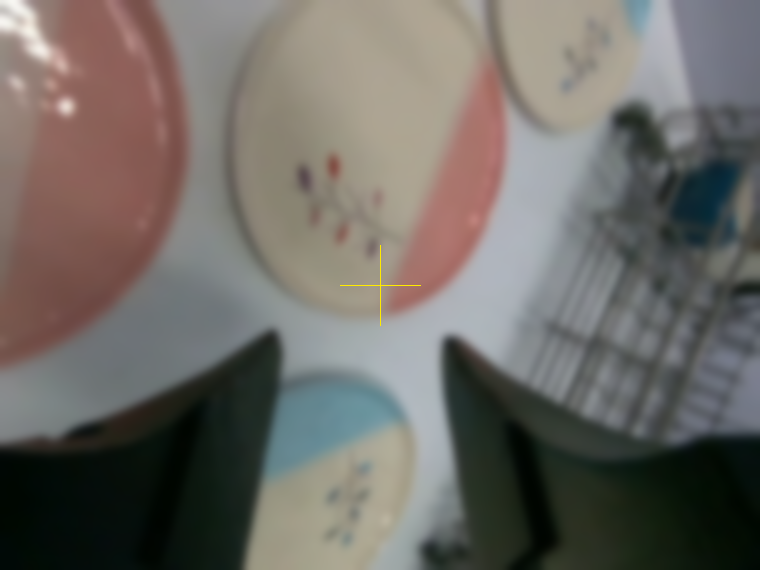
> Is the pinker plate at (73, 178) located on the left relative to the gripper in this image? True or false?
true
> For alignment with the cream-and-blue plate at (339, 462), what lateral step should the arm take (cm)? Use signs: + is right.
-2
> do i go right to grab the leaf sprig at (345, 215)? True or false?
false
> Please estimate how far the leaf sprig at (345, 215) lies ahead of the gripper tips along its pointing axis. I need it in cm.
13
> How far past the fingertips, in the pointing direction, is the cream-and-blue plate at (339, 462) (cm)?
4
